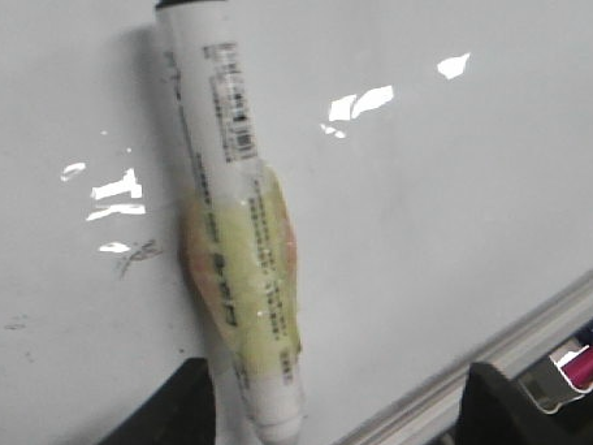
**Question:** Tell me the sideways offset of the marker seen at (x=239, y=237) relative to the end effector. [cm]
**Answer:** From here, 2.2 cm left.

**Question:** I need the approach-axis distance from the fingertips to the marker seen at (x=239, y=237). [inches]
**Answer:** 1.5 in ahead.

